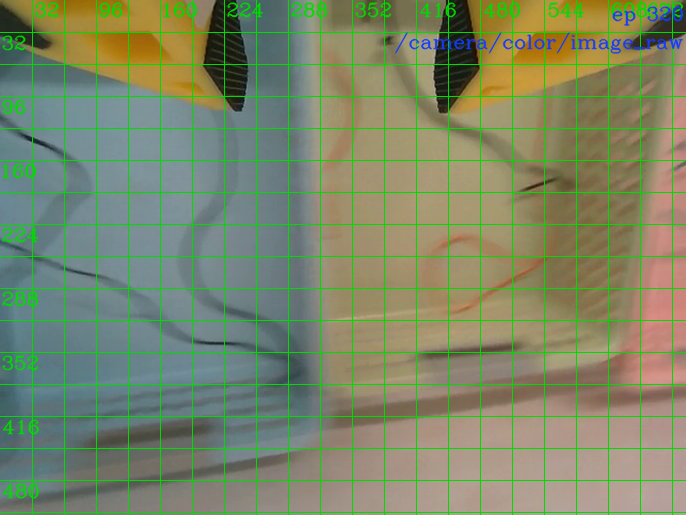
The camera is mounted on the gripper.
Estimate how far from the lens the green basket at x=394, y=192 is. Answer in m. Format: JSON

{"result_m": 0.309}

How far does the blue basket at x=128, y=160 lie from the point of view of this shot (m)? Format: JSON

{"result_m": 0.265}

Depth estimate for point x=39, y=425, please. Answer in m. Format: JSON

{"result_m": 0.255}

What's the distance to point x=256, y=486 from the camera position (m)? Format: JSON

{"result_m": 0.254}

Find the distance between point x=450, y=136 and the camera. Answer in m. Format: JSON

{"result_m": 0.308}

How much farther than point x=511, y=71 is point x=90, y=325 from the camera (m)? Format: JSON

{"result_m": 0.212}

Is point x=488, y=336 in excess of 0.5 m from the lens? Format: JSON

{"result": false}

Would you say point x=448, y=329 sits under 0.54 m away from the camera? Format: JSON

{"result": true}

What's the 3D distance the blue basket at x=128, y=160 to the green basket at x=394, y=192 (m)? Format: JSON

{"result_m": 0.179}

